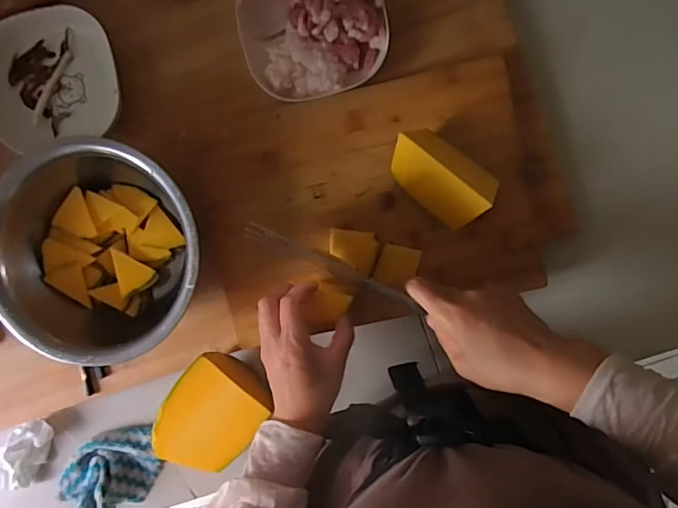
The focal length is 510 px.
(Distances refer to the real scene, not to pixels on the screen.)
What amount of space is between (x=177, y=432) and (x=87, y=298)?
174 millimetres

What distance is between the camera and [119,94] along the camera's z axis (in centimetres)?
54.2

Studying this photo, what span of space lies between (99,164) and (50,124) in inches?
2.87

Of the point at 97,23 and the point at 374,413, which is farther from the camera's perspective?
the point at 97,23

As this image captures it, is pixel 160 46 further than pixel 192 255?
Yes

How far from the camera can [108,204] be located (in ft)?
1.745

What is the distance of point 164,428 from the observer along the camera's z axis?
0.516m

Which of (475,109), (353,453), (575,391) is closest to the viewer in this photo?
(575,391)

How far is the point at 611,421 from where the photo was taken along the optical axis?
32.9 centimetres

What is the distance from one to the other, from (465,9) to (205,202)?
0.331m

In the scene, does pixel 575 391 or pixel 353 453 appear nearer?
pixel 575 391

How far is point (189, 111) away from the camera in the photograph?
0.540 meters

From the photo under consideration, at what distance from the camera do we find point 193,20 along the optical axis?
1.772 ft

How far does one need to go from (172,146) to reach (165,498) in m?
0.404

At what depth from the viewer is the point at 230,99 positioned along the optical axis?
0.538 metres

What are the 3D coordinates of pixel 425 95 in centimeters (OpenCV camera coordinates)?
(8.7, -15.7, 51.6)

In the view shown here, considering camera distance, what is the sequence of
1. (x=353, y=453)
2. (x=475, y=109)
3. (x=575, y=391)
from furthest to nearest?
1. (x=475, y=109)
2. (x=353, y=453)
3. (x=575, y=391)

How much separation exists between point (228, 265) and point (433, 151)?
23.8 cm

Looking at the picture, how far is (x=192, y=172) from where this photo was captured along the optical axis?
1.767 feet

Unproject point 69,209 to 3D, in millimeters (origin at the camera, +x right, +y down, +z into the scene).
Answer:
(-279, -45, 530)

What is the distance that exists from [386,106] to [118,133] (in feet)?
0.911

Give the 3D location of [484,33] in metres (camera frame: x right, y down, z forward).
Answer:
(0.146, -0.219, 0.520)

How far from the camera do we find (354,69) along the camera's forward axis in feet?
1.739
